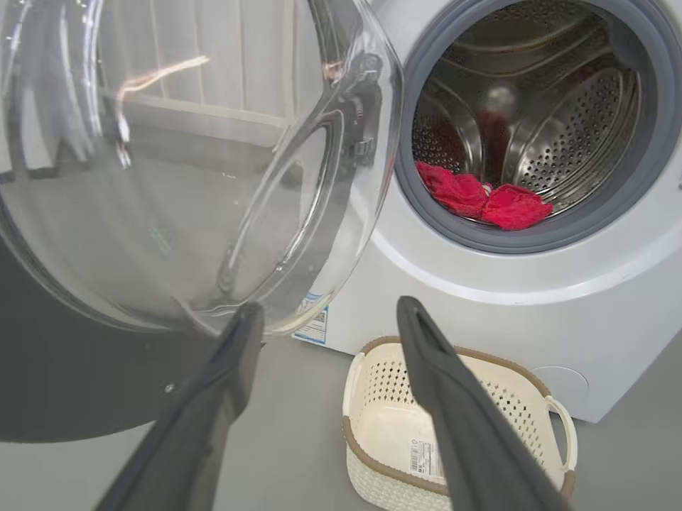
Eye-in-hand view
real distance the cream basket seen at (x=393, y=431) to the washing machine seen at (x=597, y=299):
0.35 metres
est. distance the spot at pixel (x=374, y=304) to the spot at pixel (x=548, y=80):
0.49 metres
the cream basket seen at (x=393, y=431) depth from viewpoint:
0.55 metres
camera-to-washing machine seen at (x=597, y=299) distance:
0.46 metres
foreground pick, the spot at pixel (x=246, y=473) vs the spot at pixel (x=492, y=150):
The spot at pixel (x=246, y=473)
